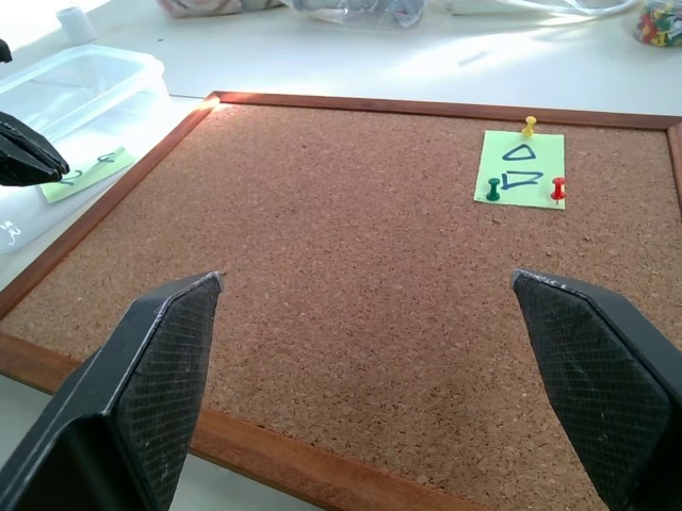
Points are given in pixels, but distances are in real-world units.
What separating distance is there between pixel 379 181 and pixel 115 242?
0.607ft

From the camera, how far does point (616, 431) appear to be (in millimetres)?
66

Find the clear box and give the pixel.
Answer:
(96,73)

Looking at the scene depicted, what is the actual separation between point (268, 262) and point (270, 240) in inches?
0.72

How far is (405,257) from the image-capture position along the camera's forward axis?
0.233 metres

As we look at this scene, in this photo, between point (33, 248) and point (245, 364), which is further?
point (33, 248)

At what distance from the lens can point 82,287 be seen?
0.258 metres

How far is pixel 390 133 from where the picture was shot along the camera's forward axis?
1.054ft

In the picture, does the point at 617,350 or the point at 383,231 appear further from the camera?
the point at 383,231

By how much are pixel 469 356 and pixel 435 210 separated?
101mm

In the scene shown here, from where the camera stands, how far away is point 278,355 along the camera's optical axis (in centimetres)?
20.3

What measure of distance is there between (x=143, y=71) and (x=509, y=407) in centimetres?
35.8

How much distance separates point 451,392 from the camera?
0.572 feet

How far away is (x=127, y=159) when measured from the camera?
0.364 metres

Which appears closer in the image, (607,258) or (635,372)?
(635,372)

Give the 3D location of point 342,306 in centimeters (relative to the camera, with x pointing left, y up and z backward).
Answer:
(-0.4, -2.6, -21.7)

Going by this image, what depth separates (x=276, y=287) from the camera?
233 mm

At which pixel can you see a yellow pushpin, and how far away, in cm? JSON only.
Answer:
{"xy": [530, 124], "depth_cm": 28.7}

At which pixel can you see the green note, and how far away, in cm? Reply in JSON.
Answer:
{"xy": [521, 169], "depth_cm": 26.7}

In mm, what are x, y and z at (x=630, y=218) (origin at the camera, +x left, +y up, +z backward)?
(-162, 20, -226)
